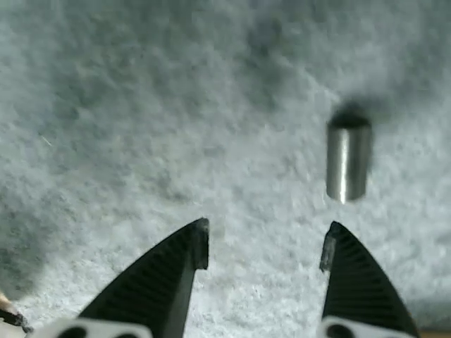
How long would the short metal sleeve be if I held it up to a ruler? Reply in plain English. In real life, the short metal sleeve is about 38 millimeters long.
what is distance of the short metal sleeve to the camera
Reply in plain English. The camera is separated from the short metal sleeve by 134 millimeters.
